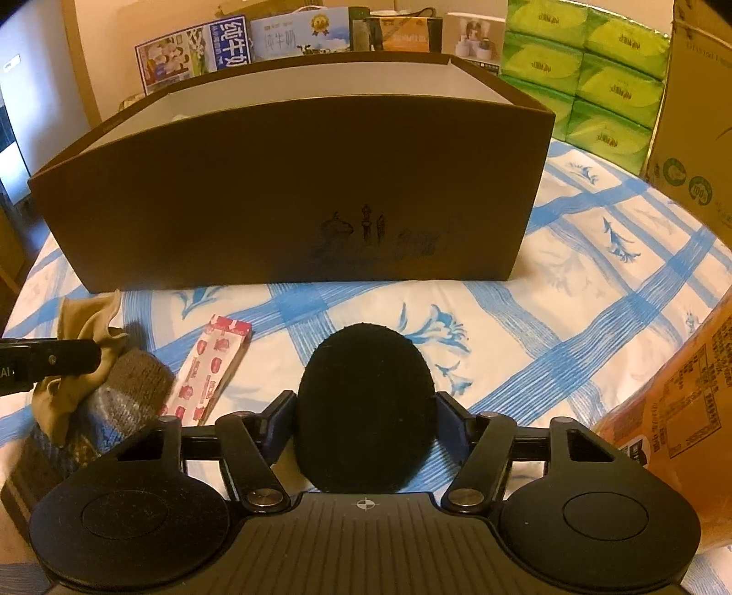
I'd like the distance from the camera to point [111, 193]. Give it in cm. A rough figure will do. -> Looks like 16 centimeters.
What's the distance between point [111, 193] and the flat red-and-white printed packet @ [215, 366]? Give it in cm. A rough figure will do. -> roughly 13 centimeters
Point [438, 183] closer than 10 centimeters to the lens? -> no
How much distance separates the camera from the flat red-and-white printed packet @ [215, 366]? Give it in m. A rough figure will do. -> The camera is 0.17 meters from the flat red-and-white printed packet @ [215, 366].
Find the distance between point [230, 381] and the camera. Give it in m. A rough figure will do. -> 0.17 meters from the camera.
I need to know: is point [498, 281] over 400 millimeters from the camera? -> no
